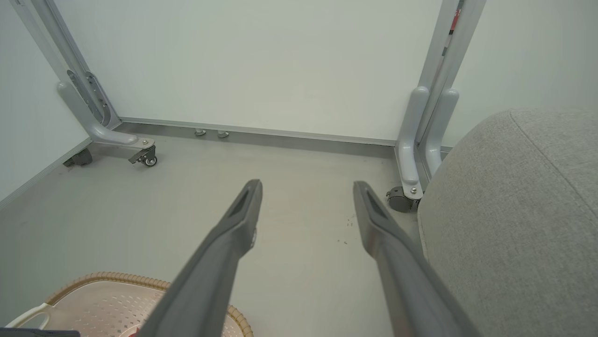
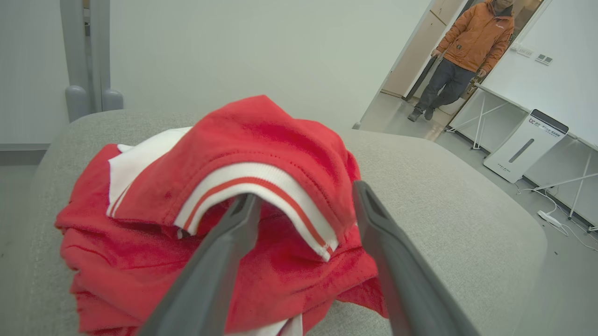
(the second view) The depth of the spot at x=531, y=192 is 239 cm.
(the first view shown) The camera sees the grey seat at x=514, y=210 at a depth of 20 cm.
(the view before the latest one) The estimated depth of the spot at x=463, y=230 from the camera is 26 cm.
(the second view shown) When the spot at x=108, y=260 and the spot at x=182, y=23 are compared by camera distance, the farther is the spot at x=182, y=23.
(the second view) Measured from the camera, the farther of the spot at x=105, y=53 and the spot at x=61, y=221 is the spot at x=105, y=53.
